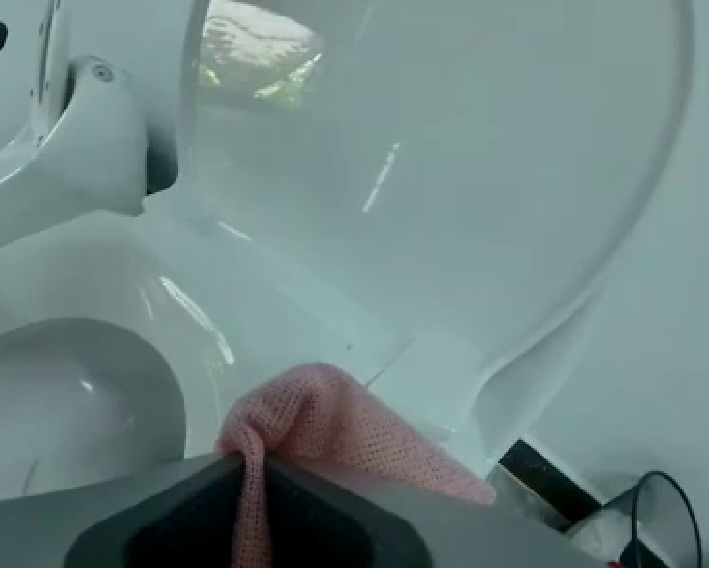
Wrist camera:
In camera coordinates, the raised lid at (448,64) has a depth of 14.3 cm.
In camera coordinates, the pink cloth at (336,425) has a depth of 11.3 cm.
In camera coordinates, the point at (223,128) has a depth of 23.1 cm.
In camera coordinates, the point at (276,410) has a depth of 10.2 cm.
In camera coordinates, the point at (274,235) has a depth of 23.4 cm.
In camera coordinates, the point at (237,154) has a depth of 23.2 cm.
